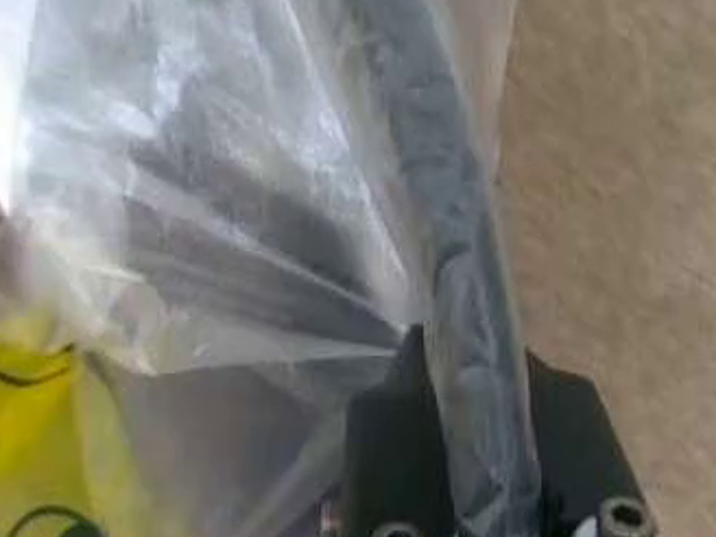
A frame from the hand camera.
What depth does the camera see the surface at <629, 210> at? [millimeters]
333
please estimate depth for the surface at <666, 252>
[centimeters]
32.9
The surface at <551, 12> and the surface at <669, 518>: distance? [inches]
7.4
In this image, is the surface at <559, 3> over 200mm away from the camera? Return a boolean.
true
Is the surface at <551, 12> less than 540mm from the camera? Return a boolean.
true
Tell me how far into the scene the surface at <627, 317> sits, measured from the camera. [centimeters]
32.9
